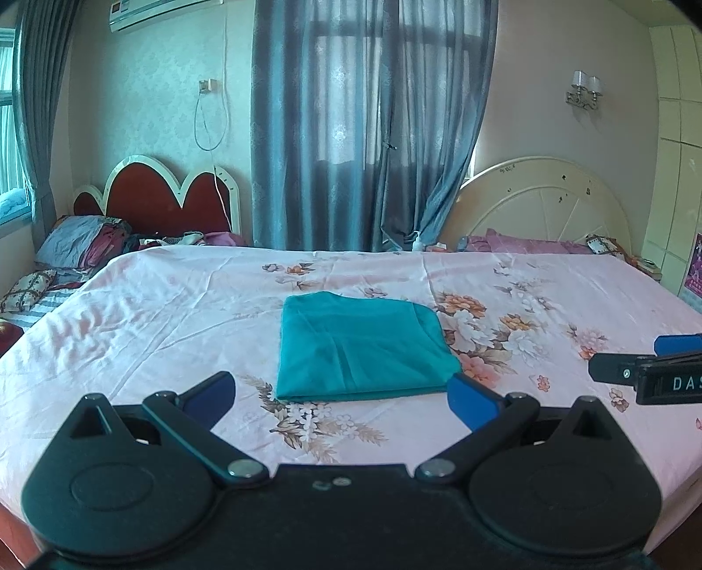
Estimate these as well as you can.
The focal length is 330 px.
the point at x=382, y=421 distance from viewpoint = 38.0 cm
the point at x=418, y=203 distance from viewpoint = 186.4 cm
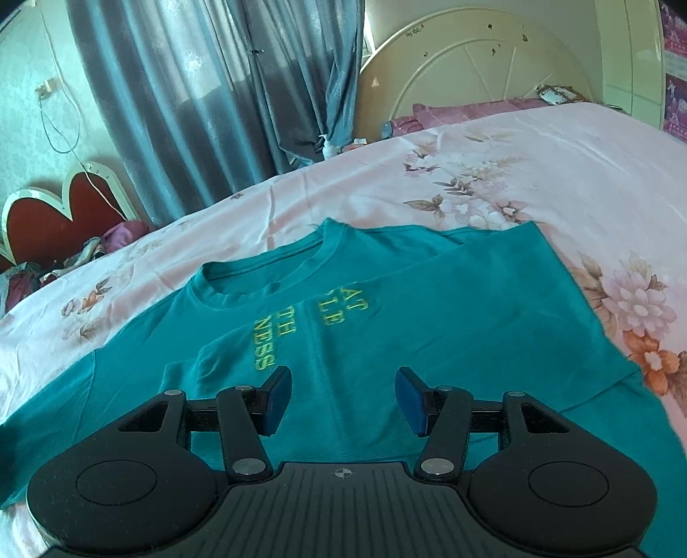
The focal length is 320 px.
the point at x=141, y=203 distance from viewpoint = 138.1 cm
the point at x=214, y=67 distance from viewpoint = 106.7 cm
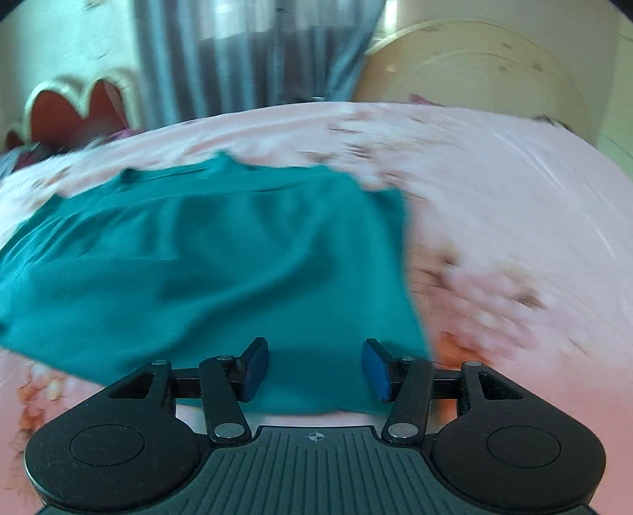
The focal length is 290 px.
the point at x=207, y=90 distance from viewpoint = 125.6 cm
the point at x=217, y=58 distance from viewpoint = 114.1 cm
